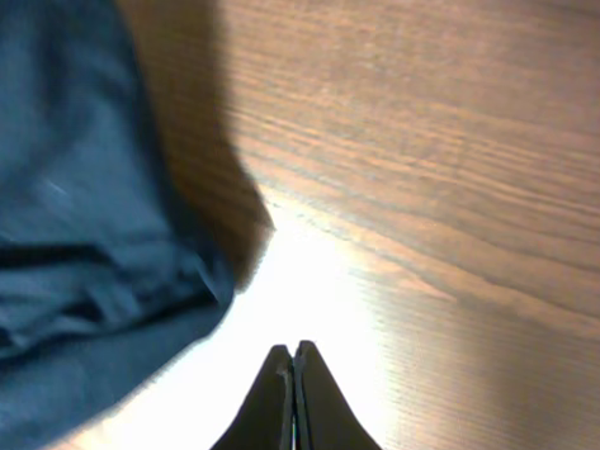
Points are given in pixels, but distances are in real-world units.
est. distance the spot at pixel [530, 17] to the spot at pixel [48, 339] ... 40.0 centimeters
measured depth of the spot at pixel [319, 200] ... 30.1 centimeters
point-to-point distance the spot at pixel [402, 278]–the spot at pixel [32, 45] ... 30.0 centimeters
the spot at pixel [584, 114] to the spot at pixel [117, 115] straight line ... 30.6 centimeters
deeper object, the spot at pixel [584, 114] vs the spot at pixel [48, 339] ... The spot at pixel [48, 339]
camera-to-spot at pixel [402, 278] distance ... 30.1 centimeters
